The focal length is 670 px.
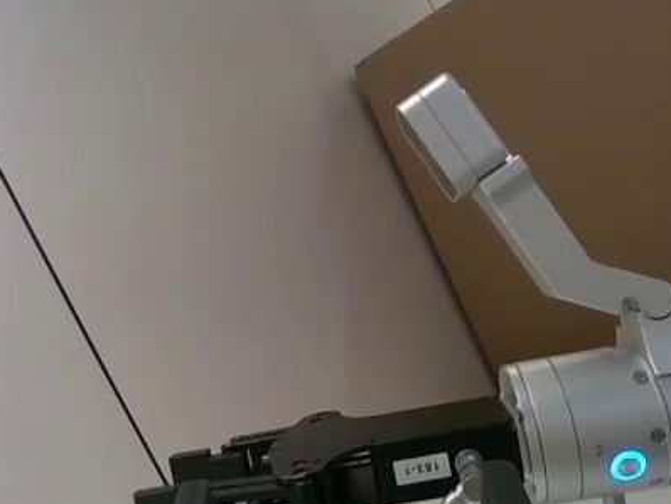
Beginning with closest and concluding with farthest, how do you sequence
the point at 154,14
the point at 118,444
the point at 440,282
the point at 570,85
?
the point at 118,444 < the point at 154,14 < the point at 570,85 < the point at 440,282

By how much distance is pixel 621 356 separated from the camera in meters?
0.259

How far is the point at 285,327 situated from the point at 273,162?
0.664 ft

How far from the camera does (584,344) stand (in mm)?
886

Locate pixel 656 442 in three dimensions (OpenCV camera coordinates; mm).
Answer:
(117, 70, 242)

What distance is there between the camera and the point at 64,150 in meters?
0.592

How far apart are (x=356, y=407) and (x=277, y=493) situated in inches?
21.59

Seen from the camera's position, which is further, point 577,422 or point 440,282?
point 440,282

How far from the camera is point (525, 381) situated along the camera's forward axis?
0.257 metres

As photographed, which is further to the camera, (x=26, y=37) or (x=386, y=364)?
(x=386, y=364)

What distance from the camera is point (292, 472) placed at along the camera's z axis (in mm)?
244

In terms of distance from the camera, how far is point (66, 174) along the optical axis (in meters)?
0.586

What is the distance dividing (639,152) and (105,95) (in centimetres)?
59.1

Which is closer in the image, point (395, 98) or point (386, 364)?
point (386, 364)

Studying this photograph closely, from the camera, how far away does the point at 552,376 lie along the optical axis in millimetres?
255

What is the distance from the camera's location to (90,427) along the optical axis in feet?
1.729

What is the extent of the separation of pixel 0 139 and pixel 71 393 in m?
0.220

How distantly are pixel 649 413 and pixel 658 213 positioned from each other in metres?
0.613

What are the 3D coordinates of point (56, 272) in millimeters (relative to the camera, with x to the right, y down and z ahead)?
(-234, 17, 551)

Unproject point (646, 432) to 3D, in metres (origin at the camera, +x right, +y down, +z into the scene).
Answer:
(0.114, 0.066, 0.242)

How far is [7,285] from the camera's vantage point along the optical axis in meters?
0.516

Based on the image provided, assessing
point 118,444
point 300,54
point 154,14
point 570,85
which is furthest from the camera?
point 300,54

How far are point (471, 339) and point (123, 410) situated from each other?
598 mm
